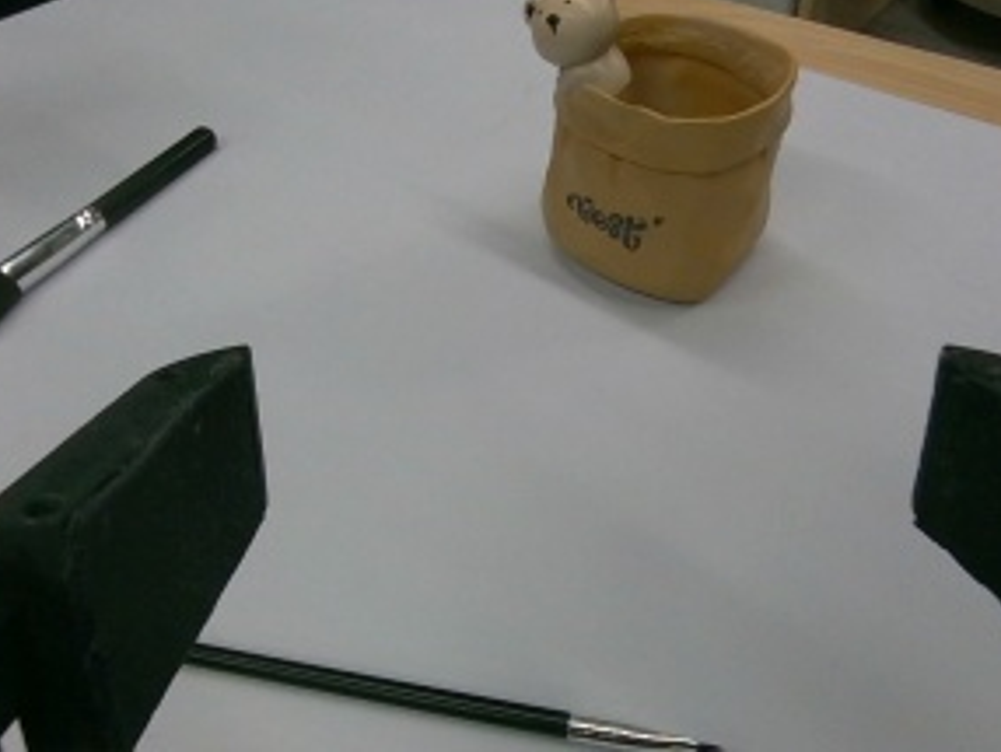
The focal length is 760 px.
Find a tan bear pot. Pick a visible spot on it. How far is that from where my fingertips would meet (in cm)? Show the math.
Where the fingertips would meet: at (579, 376), depth ≈ 11.2 cm
Tan bear pot: at (673, 159), depth ≈ 23.3 cm
Ahead = object depth - fingertip depth = 23.3 - 11.2 = 12.1 cm
Right of the fingertips ≈ 3.8 cm
Down from the fingertips ≈ -5.9 cm
Straight-line distance = √(ahead² + right² + down²) = √(12.1² + 3.8² + (-5.9)²) = 14.0 cm
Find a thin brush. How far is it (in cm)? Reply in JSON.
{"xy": [456, 704], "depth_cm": 18.6}
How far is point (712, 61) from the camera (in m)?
0.271
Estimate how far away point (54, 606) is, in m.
0.061
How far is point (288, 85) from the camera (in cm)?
41.2
